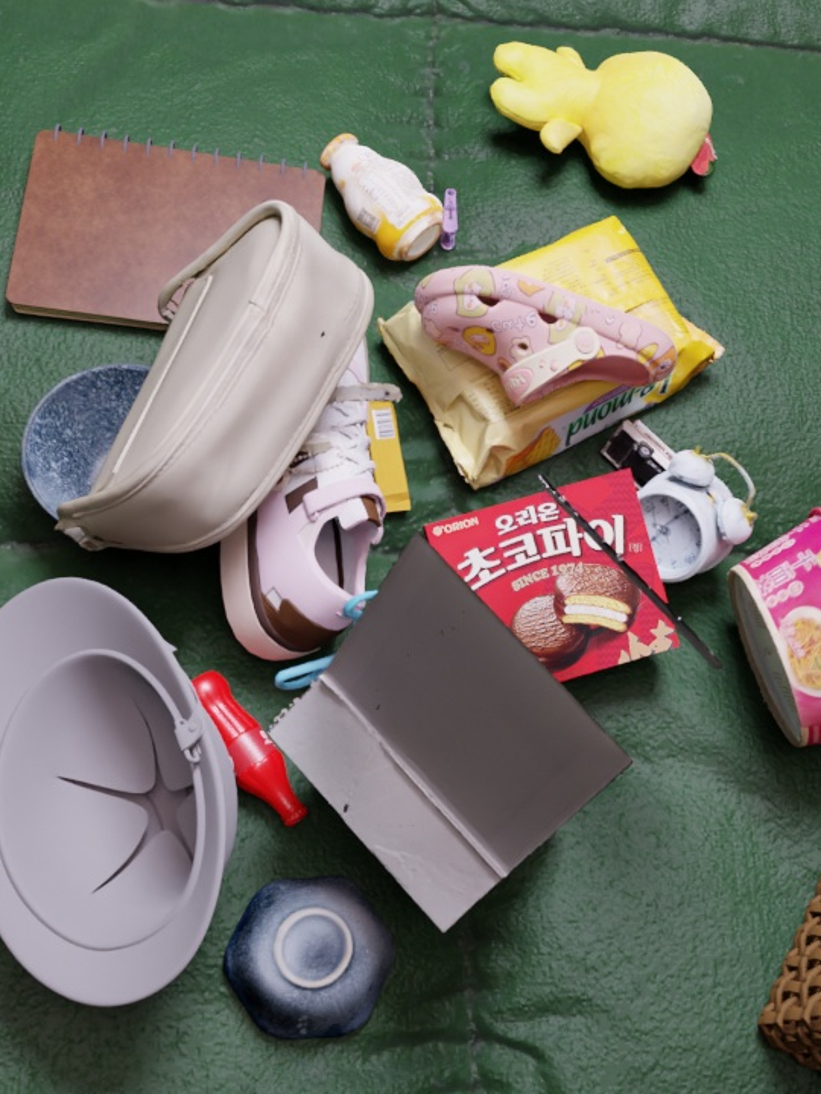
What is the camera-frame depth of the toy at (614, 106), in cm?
118.3
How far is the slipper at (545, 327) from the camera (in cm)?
100.8
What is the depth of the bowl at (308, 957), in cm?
90.8
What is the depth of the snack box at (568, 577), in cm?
100.5
